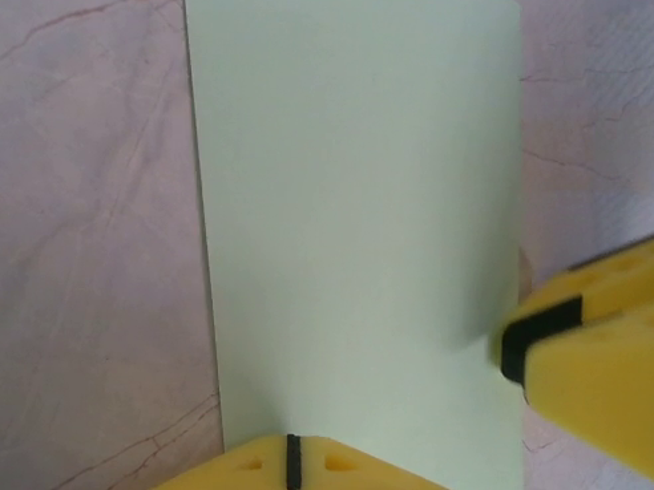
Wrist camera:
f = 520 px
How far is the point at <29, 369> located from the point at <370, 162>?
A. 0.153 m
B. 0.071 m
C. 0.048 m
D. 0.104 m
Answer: B. 0.071 m
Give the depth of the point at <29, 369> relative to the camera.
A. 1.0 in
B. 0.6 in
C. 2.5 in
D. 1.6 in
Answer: C. 2.5 in
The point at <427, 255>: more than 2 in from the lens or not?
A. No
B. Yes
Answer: B. Yes
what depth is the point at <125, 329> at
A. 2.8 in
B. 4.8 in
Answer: A. 2.8 in
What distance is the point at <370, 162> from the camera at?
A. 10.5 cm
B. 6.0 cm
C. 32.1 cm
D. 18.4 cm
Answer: A. 10.5 cm
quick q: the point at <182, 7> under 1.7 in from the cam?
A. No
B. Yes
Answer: A. No
